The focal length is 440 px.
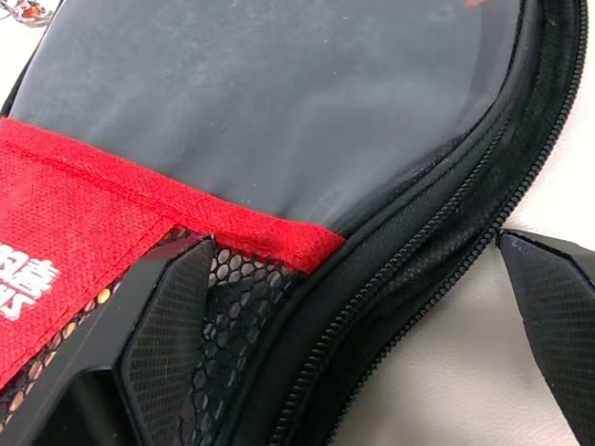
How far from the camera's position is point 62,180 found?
0.389ft

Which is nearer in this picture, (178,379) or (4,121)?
(178,379)

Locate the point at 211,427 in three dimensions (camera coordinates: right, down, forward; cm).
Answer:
(-1.7, 4.1, 8.7)

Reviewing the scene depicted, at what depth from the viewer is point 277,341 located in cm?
9.2

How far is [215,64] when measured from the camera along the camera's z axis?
0.124 m

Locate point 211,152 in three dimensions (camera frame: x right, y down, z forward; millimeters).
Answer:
(-22, -19, 114)

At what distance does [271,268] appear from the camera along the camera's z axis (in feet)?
0.318

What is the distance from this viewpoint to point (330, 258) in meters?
0.095

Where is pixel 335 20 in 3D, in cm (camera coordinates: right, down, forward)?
(1.1, -5.7, 11.9)

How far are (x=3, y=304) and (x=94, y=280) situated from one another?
0.093 ft

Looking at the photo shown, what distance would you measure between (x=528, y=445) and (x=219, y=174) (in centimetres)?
9.5

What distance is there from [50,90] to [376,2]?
0.335ft

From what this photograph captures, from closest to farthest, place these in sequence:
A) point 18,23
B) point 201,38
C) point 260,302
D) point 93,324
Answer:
point 93,324 < point 260,302 < point 201,38 < point 18,23

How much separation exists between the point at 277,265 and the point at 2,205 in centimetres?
8.0

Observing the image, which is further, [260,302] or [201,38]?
[201,38]

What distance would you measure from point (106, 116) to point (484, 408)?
0.126 m

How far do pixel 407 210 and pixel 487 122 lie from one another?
29mm

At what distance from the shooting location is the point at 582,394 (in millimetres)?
72

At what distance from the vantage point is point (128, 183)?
112mm

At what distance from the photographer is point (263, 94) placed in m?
0.117

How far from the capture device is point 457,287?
4.23 inches

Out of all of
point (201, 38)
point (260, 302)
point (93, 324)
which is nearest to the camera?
point (93, 324)

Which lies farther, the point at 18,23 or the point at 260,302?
the point at 18,23
